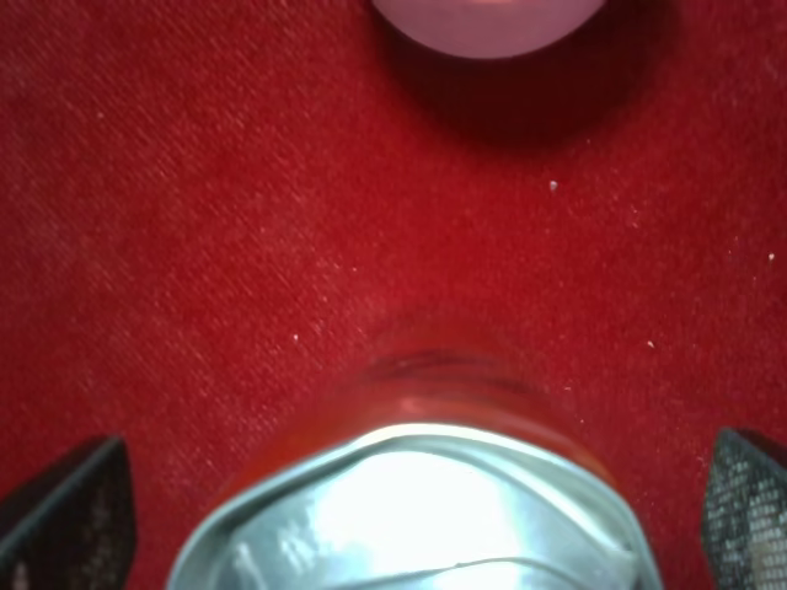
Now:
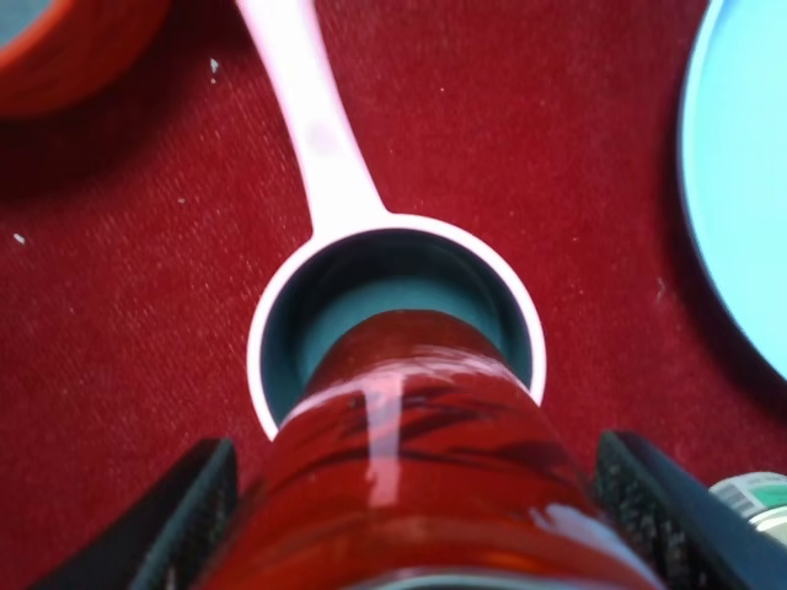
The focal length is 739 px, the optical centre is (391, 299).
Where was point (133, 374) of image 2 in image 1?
[174, 70]
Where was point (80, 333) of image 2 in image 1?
[99, 38]
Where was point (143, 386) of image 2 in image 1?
[190, 82]
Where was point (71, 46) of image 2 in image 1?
out of view
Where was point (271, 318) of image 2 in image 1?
out of view
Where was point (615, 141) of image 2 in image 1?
out of view
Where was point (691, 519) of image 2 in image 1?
on the gripper
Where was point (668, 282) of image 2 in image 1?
out of view
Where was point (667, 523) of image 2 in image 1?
on the gripper
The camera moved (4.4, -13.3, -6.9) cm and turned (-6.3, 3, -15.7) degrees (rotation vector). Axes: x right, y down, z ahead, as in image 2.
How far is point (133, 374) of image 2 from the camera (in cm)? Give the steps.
Same point in image 1: (174, 70)
Lens distortion: small
Without the rotation = (174, 70) rotated by (6.3, -3, 15.7) degrees = (207, -86)
Parallax in y = -86 - 374 = -460 px
Pixels from centre = -86 - 299 = -385 px
Depth = (focal length × move down - pixels from centre × move ahead) / parallax = (739 × (-13.3) - (-385) × (-6.9)) / (-460) = (-9828.7 - 2656.5) / (-460) = -12485.2 / (-460) = 27.1 cm
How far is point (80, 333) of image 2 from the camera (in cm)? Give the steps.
Same point in image 1: (99, 38)
Lens distortion: small
Without the rotation = (99, 38) rotated by (6.3, -3, 15.7) degrees = (137, -145)
Parallax in y = -145 - 333 = -478 px
Pixels from centre = -145 - 299 = -444 px
Depth = (focal length × move down - pixels from centre × move ahead) / parallax = (739 × (-13.3) - (-444) × (-6.9)) / (-478) = (-9828.7 - 3063.6) / (-478) = -12892.3 / (-478) = 27.0 cm
